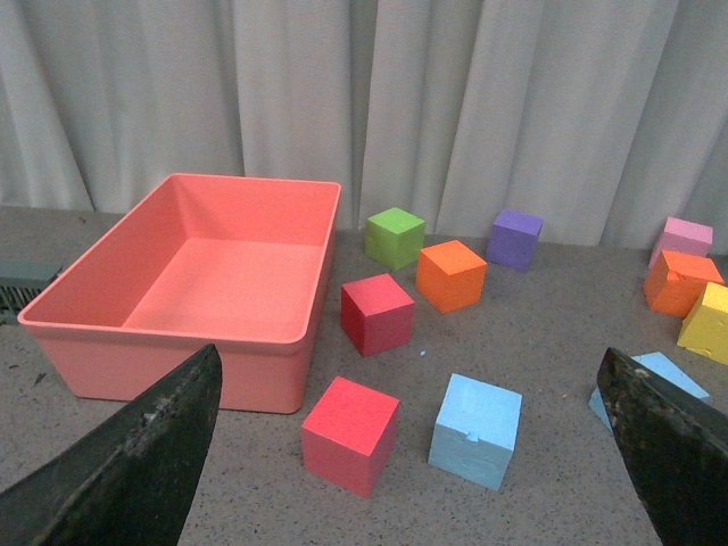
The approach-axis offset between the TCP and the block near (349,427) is 17 centimetres.
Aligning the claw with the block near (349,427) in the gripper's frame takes 2 centimetres to the left and 21 centimetres down.
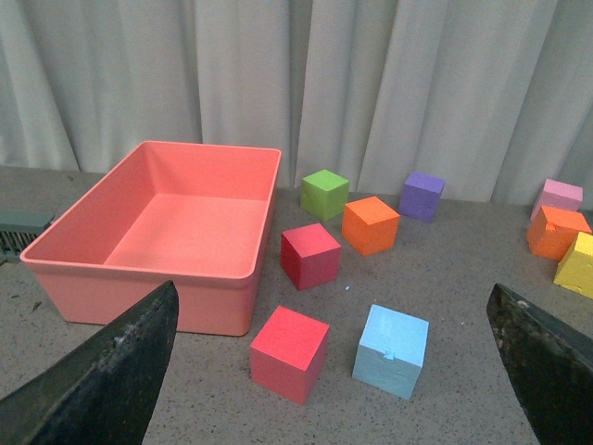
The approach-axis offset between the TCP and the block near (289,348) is 17 centimetres.
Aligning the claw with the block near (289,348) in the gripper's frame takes 2 centimetres to the left and 21 centimetres down.
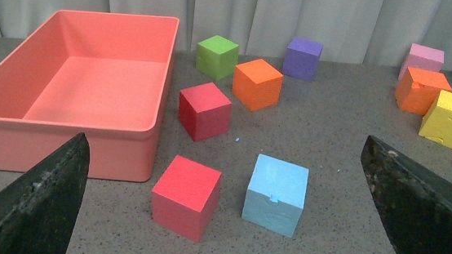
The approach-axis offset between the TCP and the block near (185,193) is 16 centimetres.
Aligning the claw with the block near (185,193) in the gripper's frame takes 2 centimetres to the left and 21 centimetres down.
